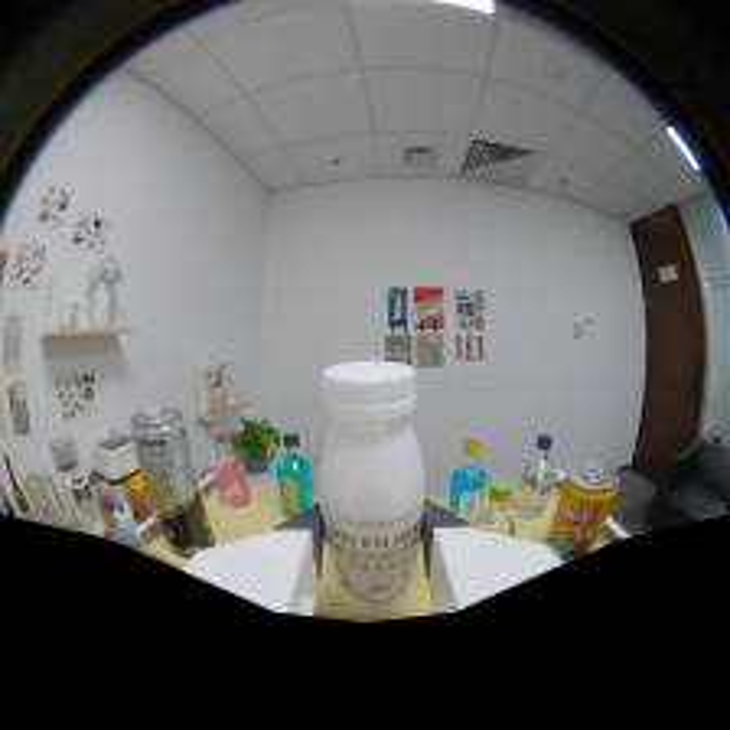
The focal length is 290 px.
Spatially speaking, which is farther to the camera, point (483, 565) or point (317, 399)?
point (317, 399)

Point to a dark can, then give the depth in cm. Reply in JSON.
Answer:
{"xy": [167, 477], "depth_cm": 17.9}

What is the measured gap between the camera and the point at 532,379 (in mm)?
1869

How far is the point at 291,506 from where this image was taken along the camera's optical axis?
0.932ft

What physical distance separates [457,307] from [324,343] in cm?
98.3

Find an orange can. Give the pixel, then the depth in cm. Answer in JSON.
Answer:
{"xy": [581, 510], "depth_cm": 14.5}

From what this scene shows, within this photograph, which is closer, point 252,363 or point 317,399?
point 252,363

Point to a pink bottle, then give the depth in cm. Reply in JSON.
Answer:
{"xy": [229, 477], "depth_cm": 29.7}

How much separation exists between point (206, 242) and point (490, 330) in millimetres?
1915

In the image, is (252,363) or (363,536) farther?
(252,363)

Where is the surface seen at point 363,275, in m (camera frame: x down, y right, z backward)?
(-0.652, -0.013, -1.956)

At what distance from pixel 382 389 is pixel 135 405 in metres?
1.22

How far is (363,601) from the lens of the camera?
0.352 feet

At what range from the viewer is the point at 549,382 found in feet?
6.08

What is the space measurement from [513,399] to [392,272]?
1.28 metres

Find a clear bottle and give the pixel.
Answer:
(539,480)

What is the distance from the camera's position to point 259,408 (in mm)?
2007

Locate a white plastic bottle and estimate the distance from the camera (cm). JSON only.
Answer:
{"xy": [373, 490], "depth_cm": 9.2}

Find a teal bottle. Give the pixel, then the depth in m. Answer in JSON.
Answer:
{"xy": [294, 480], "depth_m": 0.282}

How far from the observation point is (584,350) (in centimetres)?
179.1

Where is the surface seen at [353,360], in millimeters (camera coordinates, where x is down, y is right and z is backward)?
(-49, -82, -2011)

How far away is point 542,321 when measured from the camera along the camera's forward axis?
182.5 cm

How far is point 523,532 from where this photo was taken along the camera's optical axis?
0.23 meters
